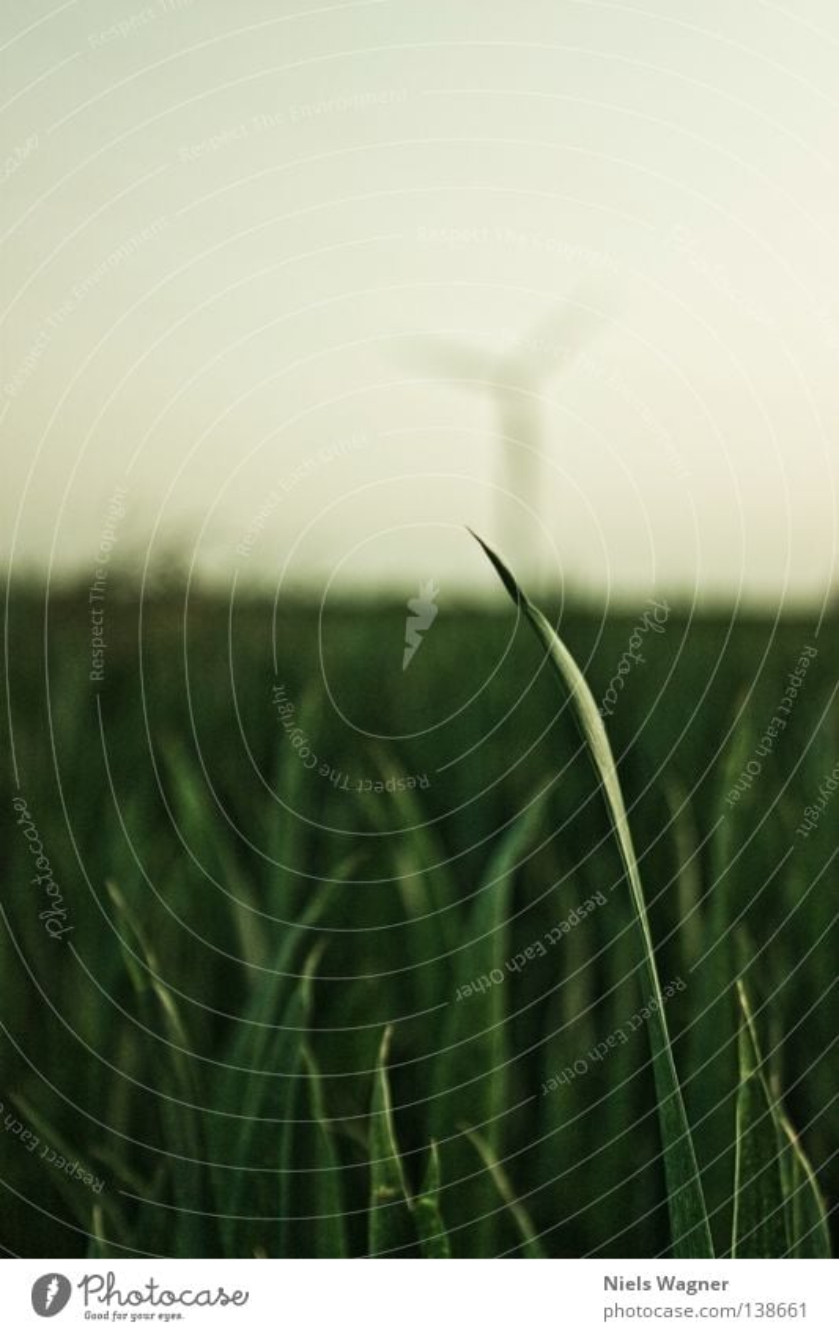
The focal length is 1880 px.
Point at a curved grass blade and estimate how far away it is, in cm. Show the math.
Position in the image: (661, 1044)
Opposite edges: (479, 540), (705, 1251)
Size in the image = sqrt((705 - 479)**2 + (1251 - 540)**2) = 746 px
Real size ~ 17.0 cm
Depth = focal length * real size / size in the image = 1880 * 17.0 / 746 = 42.8 cm
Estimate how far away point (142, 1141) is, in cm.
43.8
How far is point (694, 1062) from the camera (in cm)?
44.7
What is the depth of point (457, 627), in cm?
53.7
